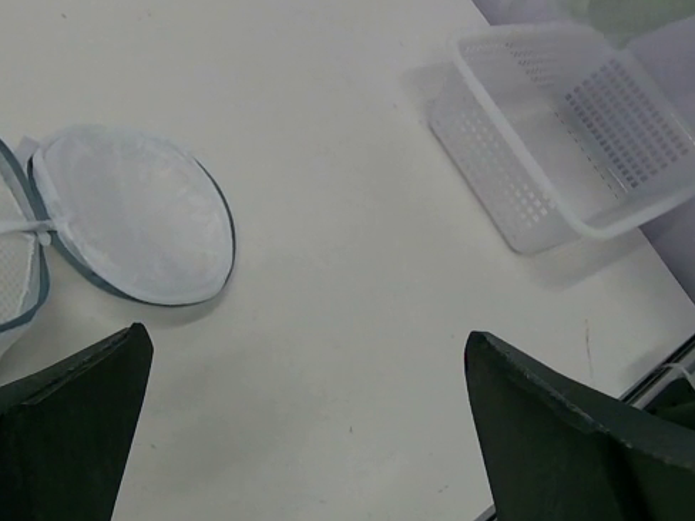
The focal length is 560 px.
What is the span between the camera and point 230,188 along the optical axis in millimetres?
490

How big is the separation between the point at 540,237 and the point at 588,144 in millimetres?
292

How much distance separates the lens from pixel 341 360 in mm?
458

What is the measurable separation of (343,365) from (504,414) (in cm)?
34.6

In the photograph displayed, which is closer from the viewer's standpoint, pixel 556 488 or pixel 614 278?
pixel 556 488

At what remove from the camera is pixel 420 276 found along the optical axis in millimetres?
542

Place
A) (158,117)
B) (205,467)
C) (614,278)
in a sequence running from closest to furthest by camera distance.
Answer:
1. (205,467)
2. (158,117)
3. (614,278)

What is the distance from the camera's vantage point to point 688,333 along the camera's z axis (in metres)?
0.70

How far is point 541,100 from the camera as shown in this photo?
31.33 inches

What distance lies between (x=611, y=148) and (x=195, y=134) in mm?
579

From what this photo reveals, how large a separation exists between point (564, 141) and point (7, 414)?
0.80m

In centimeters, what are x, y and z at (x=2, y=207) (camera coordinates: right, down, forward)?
(-20.6, -3.2, 32.3)

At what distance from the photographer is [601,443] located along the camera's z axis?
7.7cm

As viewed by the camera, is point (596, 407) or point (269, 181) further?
point (269, 181)

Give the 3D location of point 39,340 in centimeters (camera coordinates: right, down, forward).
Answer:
(-20.5, 5.3, 36.1)

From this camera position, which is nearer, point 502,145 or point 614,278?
point 502,145

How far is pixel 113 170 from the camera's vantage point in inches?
17.19

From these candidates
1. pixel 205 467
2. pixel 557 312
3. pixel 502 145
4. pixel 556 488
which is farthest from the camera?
pixel 557 312

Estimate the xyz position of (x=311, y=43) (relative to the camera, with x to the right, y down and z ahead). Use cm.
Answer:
(-4.2, -24.7, 63.7)

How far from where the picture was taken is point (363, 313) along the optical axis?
0.49 meters

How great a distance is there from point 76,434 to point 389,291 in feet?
1.38

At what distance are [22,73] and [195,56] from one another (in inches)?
6.31

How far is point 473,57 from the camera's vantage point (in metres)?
0.62
